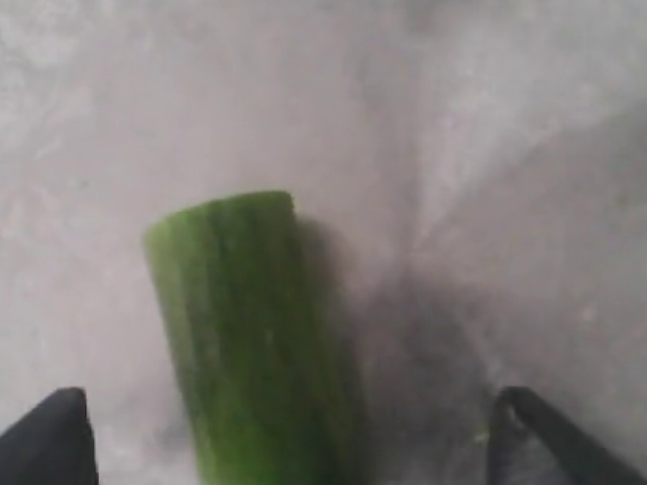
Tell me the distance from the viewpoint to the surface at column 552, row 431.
4 inches
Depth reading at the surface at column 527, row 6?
6 inches
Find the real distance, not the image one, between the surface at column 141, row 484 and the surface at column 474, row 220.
3 inches
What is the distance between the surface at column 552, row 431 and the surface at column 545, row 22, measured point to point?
3 inches
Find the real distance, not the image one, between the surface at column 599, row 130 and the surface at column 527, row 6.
1 inch
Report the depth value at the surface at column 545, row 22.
6 inches
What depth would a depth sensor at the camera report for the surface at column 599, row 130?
6 inches
